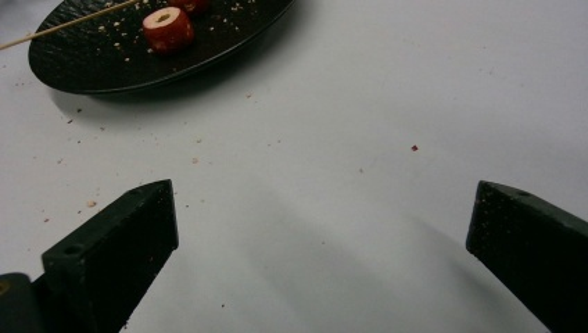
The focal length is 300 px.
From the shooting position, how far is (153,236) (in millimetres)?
75

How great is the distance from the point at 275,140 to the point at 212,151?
0.033 m

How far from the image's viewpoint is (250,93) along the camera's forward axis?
178mm

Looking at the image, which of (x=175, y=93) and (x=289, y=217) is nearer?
(x=289, y=217)

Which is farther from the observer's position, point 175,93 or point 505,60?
point 175,93

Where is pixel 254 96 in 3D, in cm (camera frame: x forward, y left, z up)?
(17.6, 2.3, 4.1)

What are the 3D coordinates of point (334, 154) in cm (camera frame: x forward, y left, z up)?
(14.1, -2.0, 0.5)

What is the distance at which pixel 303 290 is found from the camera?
0.358 ft

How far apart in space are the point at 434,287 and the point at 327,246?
0.039 meters

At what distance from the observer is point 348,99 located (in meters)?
0.161

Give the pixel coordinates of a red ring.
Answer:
(167, 28)

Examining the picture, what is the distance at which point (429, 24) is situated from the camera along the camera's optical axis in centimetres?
18.5

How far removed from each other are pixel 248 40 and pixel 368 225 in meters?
0.119

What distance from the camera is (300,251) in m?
0.118

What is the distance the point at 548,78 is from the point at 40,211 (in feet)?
0.857

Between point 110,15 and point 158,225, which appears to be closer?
point 158,225

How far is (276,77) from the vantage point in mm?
182

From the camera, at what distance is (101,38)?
0.751ft
